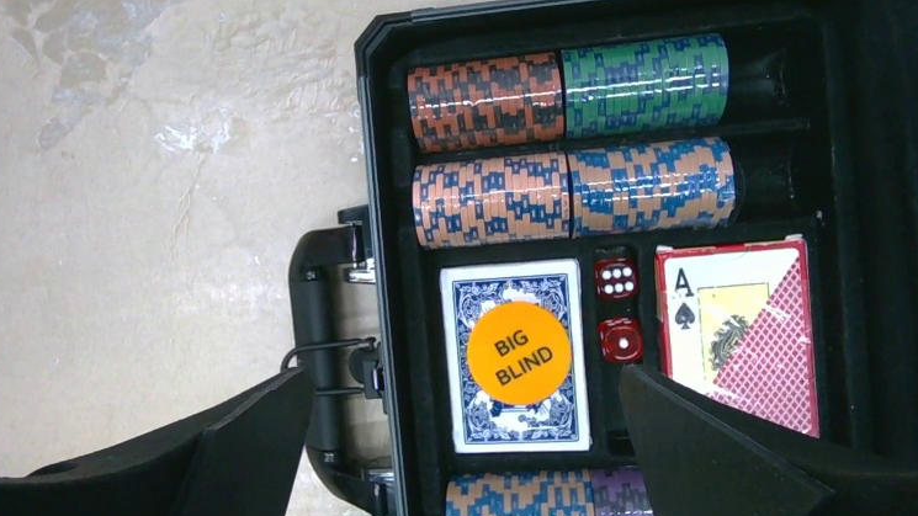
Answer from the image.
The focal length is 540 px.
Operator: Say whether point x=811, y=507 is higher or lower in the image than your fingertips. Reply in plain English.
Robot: In the image, point x=811, y=507 appears lower than the fingertips.
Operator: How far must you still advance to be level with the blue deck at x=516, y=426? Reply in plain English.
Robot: The approach depth from the fingertips to the blue deck at x=516, y=426 is about 46 mm.
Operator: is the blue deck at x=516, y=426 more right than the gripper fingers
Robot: Yep
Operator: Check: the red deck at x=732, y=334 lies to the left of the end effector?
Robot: Nope
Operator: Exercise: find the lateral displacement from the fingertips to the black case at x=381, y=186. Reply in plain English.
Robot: Relative to the jaws, the side-to-side position of the black case at x=381, y=186 is 38 mm to the left.
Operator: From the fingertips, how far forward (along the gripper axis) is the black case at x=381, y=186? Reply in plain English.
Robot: The approach-axis offset between the TCP and the black case at x=381, y=186 is 108 mm.
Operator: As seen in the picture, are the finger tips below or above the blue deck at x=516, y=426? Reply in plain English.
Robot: In the picture, the finger tips are above the blue deck at x=516, y=426.
